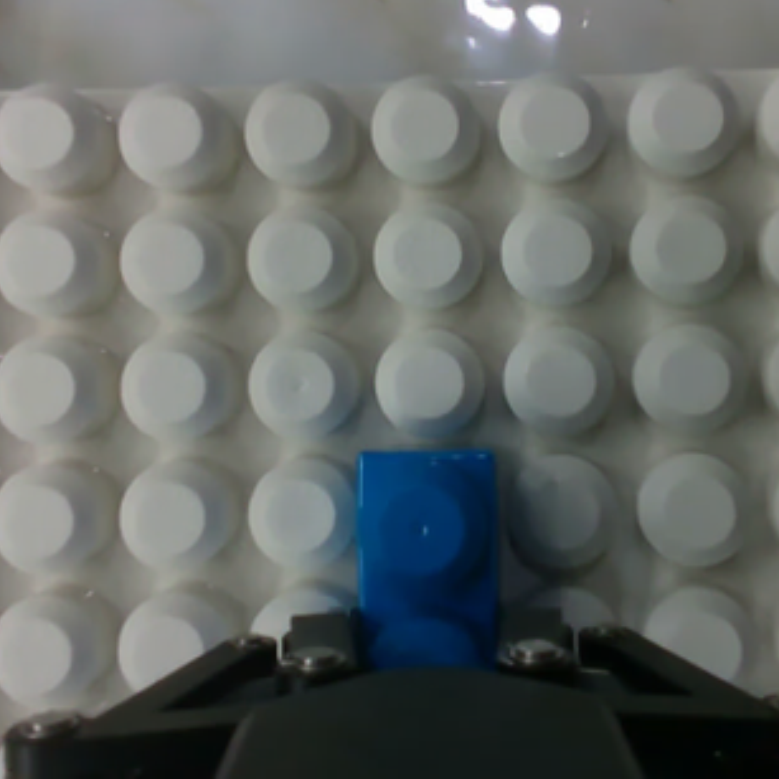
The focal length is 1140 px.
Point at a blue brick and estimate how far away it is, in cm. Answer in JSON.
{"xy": [430, 508], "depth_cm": 23.8}
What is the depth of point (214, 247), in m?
0.284
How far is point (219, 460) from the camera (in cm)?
28.7
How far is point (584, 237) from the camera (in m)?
0.275
